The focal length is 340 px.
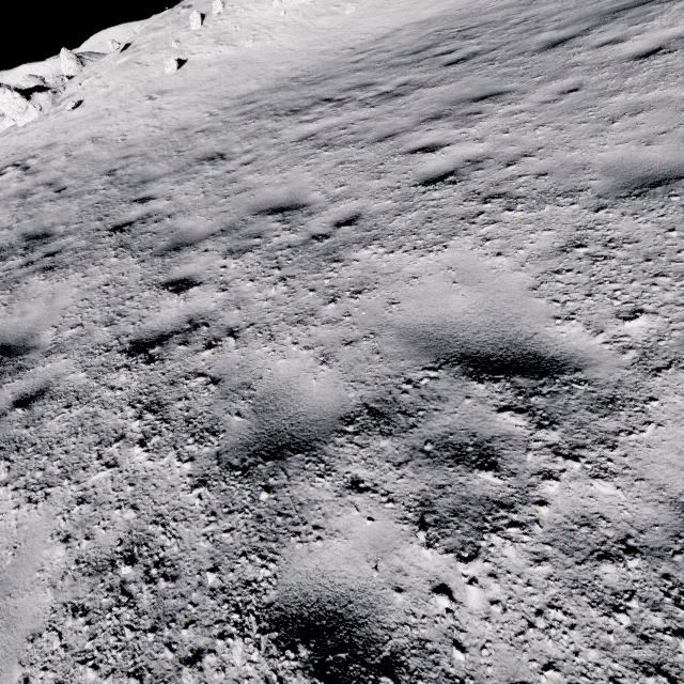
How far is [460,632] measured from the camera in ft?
5.19

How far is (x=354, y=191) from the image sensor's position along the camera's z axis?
16.3ft

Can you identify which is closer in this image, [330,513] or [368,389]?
[330,513]

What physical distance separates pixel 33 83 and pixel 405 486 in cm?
5613

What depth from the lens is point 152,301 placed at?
4.36 metres

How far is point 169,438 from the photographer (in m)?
2.80

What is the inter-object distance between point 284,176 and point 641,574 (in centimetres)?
655

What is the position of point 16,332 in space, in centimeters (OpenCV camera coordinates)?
(-449, -13, 471)

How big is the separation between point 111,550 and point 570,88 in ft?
25.8

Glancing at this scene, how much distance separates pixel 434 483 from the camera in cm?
204

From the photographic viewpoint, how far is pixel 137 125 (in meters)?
11.7

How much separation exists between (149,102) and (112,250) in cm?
1083

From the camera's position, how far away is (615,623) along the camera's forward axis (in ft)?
4.83

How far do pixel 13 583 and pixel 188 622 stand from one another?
4.74ft

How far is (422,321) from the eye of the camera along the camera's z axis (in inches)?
115

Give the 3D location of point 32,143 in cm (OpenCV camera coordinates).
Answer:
(-1258, -806, 1391)

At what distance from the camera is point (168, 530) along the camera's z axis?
2.28m

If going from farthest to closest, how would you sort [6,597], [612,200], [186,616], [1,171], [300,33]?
[300,33] → [1,171] → [612,200] → [6,597] → [186,616]

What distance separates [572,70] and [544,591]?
24.8ft

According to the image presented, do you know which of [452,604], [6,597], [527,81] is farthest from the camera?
[527,81]

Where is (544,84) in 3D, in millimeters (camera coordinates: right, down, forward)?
(3308, -4198, 5586)

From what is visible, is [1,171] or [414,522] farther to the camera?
[1,171]

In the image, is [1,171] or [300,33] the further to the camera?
[300,33]
